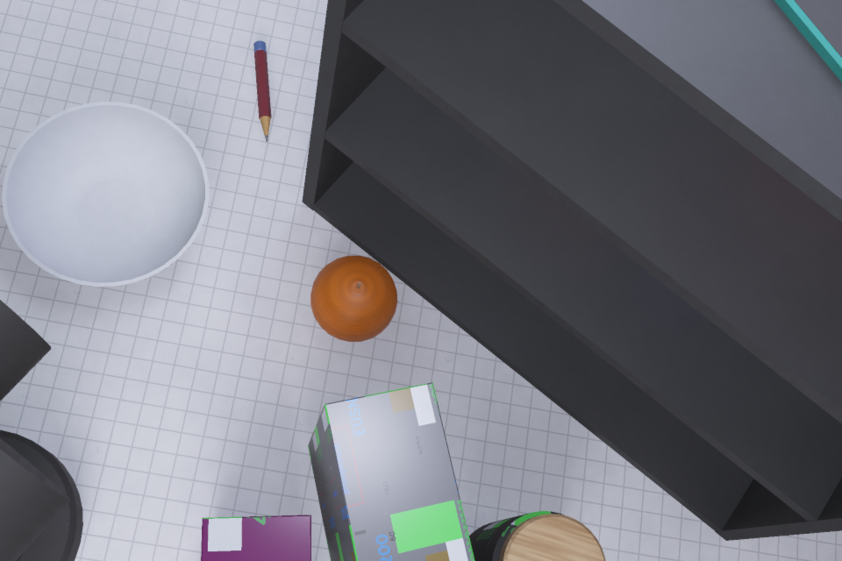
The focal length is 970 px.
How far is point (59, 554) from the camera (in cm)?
67.3
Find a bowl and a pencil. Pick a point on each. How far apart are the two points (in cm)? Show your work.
Bowl: at (105, 194), depth ≈ 78.6 cm
Pencil: at (262, 86), depth ≈ 83.0 cm
Difference across the image ≈ 15.4 cm
Depth difference = 83.0 − 78.6 = 4.4 cm
Total distance = √(difference across the image² + depth difference²) = √(15.4² + 4.4²) = 16.0 cm
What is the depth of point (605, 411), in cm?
79.3
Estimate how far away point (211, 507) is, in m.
0.73
